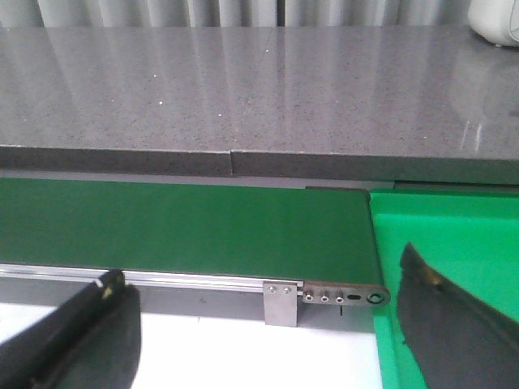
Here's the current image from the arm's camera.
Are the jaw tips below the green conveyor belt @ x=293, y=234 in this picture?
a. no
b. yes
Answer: b.
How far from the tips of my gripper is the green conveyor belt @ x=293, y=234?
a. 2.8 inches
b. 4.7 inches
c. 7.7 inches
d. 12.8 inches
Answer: d.
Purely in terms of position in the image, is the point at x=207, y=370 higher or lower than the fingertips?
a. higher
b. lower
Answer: b.
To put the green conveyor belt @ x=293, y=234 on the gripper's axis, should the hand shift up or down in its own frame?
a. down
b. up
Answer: a.
